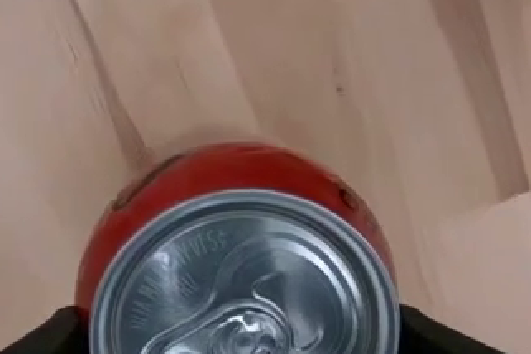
tool tip to the red cola can at (x=239, y=325), distance please
Measure in centimeters. Just the number. -> 1.4
